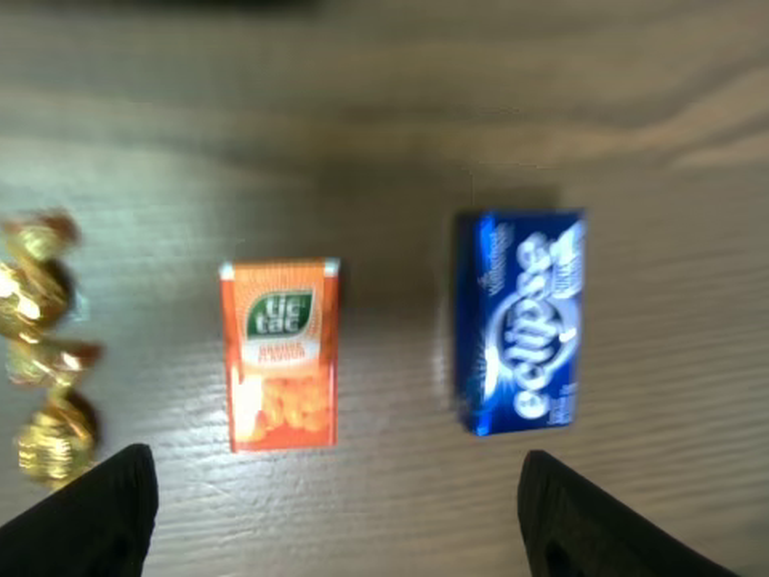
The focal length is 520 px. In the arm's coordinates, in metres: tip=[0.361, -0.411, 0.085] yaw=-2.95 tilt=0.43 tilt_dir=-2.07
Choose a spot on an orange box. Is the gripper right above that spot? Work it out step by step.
Orange box: at (279, 356)
Where the gripper would land: (278, 370)
Gap right in the picture ≈ 0.000 m
Gap up in the picture ≈ 0.005 m
Picture right, in the arm's axes = (cos(yaw), sin(yaw)) = (cos(-2.95), sin(-2.95)) = (-0.982, -0.190)
Picture up, in the arm's axes = (-sin(yaw), cos(yaw)) = (0.190, -0.982)
Move = gap right · picture right + gap up · picture up = 0.000 · (-0.982, -0.190) + 0.005 · (0.190, -0.982) = (0.001, -0.005) m
Goal = tip + move = (0.361, -0.411) + (0.001, -0.005) = (0.362, -0.416) m
Length of the move = √(0.001² + (-0.005)²) = 0.005 m
Lined up (within 0.02 m)? 0.005 < 0.02, so yes
